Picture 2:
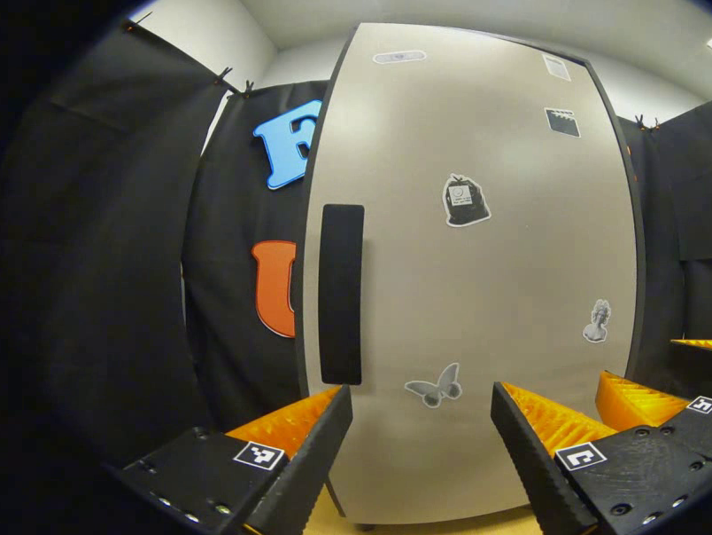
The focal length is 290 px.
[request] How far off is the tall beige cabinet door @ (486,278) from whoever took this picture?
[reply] about 224 mm
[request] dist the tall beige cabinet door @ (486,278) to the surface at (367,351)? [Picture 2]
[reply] about 127 mm
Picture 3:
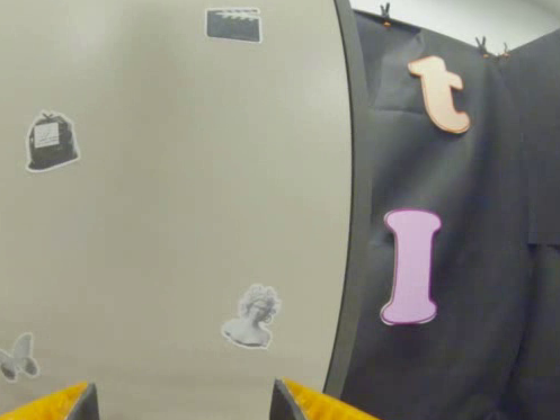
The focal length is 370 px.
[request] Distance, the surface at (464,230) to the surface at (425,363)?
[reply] about 366 mm
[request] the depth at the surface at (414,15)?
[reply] about 959 mm
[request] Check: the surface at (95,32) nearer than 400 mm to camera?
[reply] yes
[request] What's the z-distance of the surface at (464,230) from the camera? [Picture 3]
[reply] about 818 mm
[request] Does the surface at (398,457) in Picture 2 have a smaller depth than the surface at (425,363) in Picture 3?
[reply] yes
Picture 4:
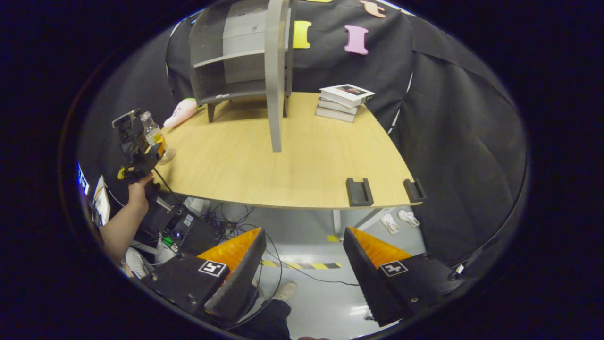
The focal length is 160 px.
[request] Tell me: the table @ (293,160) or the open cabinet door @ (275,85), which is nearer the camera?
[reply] the open cabinet door
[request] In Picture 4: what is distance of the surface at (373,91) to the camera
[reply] about 761 mm
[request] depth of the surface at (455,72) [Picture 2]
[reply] about 242 mm
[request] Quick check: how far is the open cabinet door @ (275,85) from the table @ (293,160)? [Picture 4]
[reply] about 259 mm
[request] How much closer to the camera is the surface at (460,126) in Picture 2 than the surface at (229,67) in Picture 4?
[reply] 269 mm
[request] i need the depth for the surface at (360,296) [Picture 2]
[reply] about 241 mm
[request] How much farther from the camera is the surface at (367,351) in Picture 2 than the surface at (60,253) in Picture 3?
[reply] 44 mm
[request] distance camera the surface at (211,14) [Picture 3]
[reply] about 249 mm
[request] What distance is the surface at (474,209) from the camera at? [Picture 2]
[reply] about 229 mm
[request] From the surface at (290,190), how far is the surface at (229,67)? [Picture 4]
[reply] about 749 mm
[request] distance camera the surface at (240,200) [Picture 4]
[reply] about 306 mm
